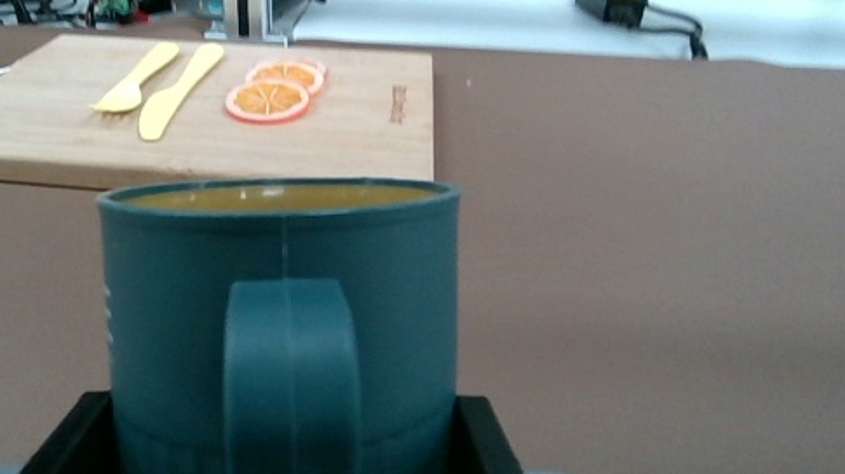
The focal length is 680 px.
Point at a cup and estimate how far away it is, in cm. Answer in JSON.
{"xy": [281, 311], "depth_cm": 9.9}
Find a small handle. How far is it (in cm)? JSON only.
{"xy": [293, 382], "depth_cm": 9.2}
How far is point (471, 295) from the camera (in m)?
0.306
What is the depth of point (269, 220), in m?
0.103
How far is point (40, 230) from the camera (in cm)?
34.8
